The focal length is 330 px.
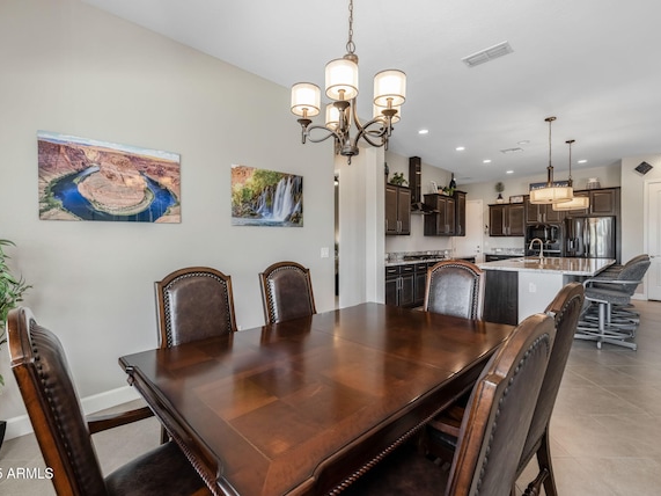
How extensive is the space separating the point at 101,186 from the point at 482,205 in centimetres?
862

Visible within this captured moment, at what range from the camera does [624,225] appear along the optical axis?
645 cm

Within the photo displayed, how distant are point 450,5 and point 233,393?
2740 mm

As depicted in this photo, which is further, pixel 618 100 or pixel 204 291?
pixel 618 100

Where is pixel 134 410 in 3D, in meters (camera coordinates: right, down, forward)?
(-0.77, 0.64, 1.30)

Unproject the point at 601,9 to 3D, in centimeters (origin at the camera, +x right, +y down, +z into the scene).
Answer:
(195, -171, 228)

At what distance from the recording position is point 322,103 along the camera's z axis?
3.82m

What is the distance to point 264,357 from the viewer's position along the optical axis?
1.45 metres

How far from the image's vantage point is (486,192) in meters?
8.76

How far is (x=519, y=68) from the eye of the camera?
3.10 metres

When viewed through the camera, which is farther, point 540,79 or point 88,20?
point 540,79

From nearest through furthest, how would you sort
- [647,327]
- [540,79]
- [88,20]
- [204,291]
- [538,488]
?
[538,488], [204,291], [88,20], [540,79], [647,327]

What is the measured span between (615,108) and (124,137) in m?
5.43

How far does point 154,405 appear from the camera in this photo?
44.0 inches

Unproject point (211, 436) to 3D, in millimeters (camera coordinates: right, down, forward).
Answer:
(-316, 501, 879)

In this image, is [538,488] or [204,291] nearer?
[538,488]

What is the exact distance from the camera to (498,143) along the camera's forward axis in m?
5.47

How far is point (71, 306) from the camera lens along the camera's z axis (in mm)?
2331

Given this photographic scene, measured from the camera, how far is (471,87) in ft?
11.5

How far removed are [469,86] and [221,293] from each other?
3.30 meters

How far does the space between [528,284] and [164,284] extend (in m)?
4.14

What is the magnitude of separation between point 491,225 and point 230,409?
8.64 m

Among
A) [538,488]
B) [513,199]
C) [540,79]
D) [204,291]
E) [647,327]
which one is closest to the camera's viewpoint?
[538,488]
